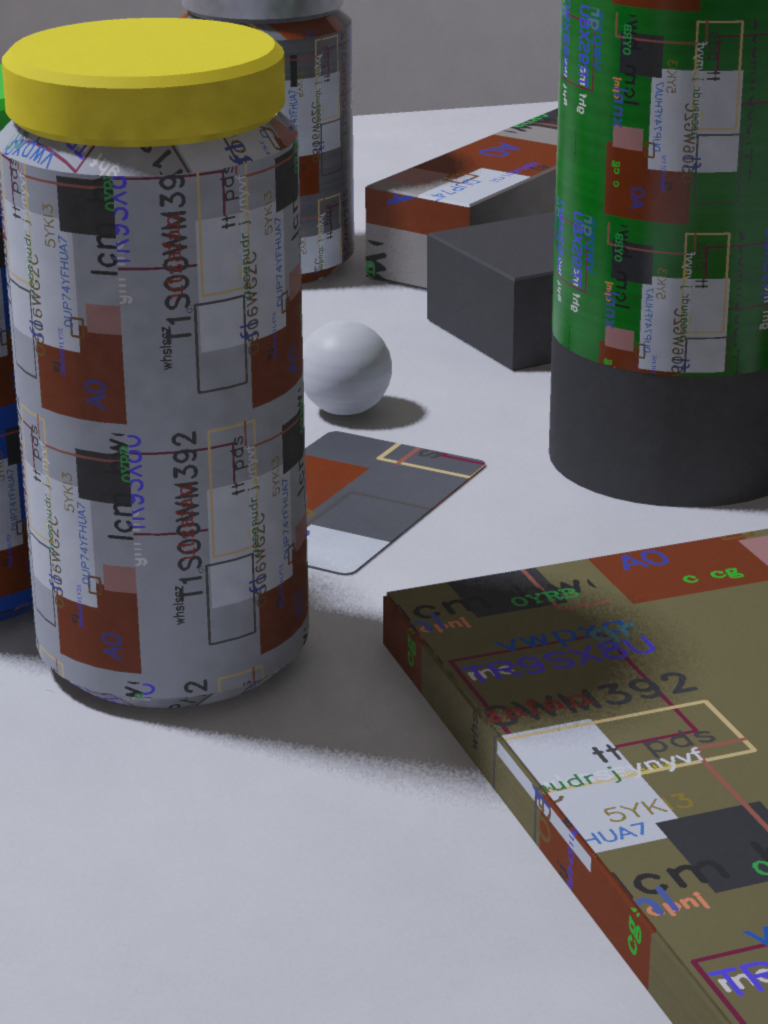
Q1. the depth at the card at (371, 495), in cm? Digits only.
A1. 63.0

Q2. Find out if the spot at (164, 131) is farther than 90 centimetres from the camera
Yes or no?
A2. no

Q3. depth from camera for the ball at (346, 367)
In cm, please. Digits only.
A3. 67.0

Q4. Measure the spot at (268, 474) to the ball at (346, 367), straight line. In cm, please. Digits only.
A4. 17.2

